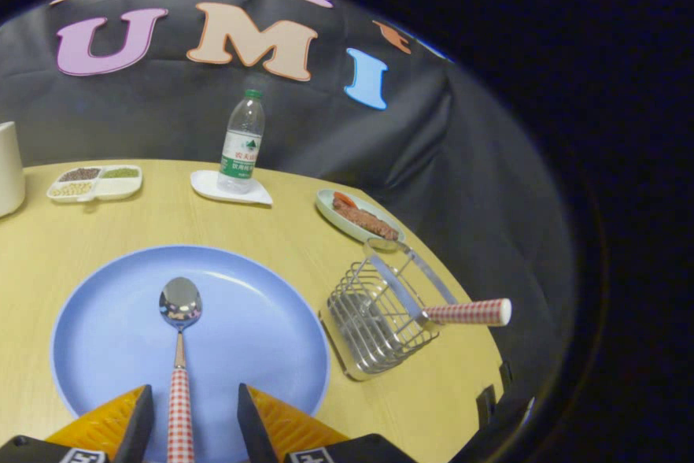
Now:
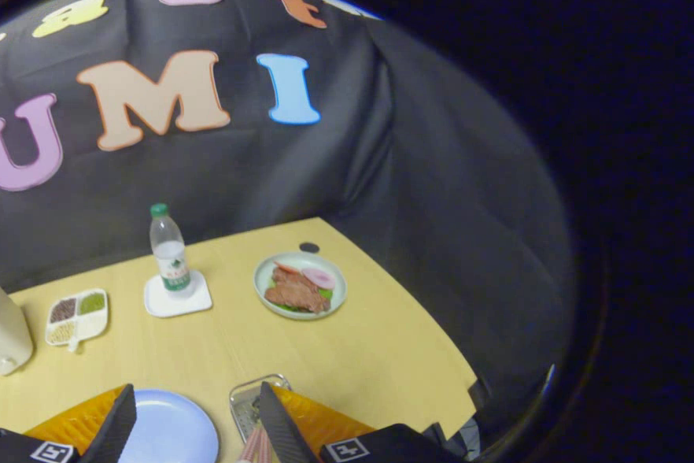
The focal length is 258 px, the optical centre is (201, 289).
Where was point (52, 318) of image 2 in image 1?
[63, 178]
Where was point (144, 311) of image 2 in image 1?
[189, 189]
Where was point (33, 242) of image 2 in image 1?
[69, 124]
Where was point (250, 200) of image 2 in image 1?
[304, 150]
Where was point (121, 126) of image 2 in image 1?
[215, 48]
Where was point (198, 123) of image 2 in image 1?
[282, 71]
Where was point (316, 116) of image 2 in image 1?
[383, 106]
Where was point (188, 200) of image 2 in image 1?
hidden
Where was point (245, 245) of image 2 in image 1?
[296, 182]
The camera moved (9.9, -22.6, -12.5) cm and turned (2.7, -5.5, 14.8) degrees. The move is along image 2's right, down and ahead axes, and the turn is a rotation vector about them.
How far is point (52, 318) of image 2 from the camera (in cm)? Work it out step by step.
In image 1: (63, 178)
Lens distortion: too large to triangulate
Depth by eye ≈ 54.7 cm
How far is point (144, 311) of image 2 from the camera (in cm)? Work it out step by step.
In image 1: (189, 189)
Lens distortion: too large to triangulate
Depth by eye ≈ 57.1 cm
